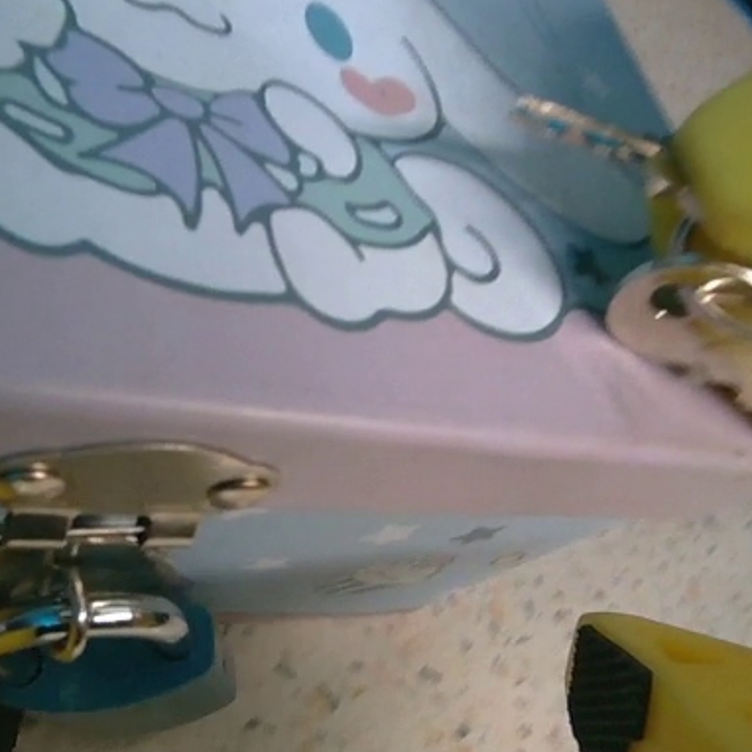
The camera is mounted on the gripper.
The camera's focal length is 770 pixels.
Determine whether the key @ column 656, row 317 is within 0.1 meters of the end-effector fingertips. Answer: yes
